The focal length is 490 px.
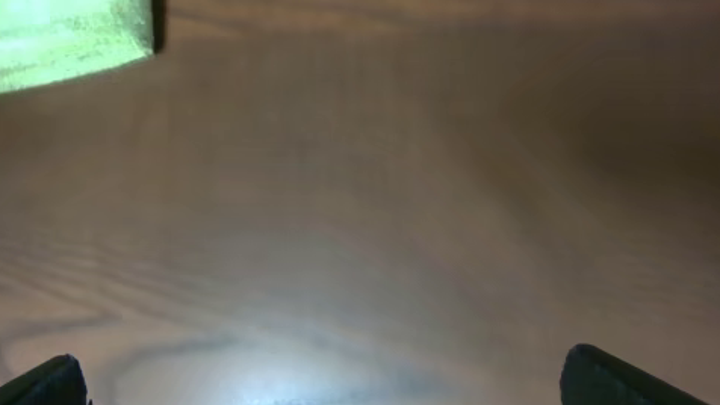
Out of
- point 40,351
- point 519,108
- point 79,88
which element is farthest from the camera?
point 79,88

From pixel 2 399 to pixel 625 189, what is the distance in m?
0.243

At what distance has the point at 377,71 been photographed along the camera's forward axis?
10.66 inches

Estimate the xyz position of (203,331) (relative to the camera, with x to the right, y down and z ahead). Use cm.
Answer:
(-9.0, 7.4, 27.2)

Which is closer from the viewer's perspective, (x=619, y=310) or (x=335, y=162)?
(x=619, y=310)

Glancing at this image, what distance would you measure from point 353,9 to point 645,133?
6.32 inches

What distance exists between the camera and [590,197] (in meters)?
0.237

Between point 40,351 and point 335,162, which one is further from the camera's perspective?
point 40,351

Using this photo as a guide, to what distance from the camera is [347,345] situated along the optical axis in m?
0.252

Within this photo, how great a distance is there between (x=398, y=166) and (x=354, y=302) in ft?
0.244

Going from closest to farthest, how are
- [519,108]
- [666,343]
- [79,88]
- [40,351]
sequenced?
[666,343] < [519,108] < [40,351] < [79,88]

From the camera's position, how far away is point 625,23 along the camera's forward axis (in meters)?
0.245

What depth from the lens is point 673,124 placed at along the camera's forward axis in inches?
9.21

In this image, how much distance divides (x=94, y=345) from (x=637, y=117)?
32.2cm

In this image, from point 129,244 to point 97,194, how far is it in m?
0.043

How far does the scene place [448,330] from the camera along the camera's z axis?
9.54 inches

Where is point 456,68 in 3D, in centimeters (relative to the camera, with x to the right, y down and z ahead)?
(4.9, -6.9, 26.1)

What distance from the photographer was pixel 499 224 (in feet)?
0.802

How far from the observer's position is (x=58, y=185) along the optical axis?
31.2 centimetres

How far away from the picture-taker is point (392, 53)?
0.886ft

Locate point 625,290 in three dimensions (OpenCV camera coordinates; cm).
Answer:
(11.7, 3.9, 22.8)

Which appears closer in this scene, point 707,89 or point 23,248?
point 707,89

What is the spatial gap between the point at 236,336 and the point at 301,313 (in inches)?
1.61
